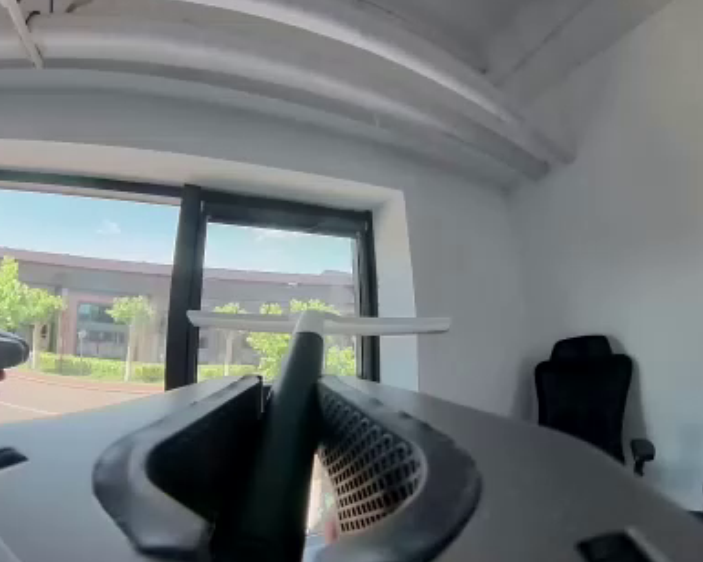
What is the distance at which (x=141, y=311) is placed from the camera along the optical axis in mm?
969

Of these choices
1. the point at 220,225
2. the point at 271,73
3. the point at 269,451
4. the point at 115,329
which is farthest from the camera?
the point at 220,225

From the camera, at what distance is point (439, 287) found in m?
1.313

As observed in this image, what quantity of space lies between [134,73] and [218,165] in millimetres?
465

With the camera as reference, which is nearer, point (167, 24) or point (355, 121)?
point (167, 24)

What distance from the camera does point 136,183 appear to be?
93.5 centimetres

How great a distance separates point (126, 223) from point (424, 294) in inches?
54.20

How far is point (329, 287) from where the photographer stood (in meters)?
1.477

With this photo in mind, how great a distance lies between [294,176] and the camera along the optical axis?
105.4cm

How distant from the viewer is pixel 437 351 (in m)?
1.254

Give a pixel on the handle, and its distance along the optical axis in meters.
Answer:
(282, 453), 0.088 meters

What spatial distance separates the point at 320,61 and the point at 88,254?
1230 mm

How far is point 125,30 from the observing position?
1.393ft

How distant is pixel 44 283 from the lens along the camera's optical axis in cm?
73.9

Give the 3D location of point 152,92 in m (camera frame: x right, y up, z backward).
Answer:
(-0.721, 0.700, -0.710)

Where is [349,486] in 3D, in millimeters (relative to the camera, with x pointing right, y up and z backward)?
(2, -71, -88)

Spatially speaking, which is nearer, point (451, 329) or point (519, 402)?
point (451, 329)

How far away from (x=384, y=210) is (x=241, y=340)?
941mm
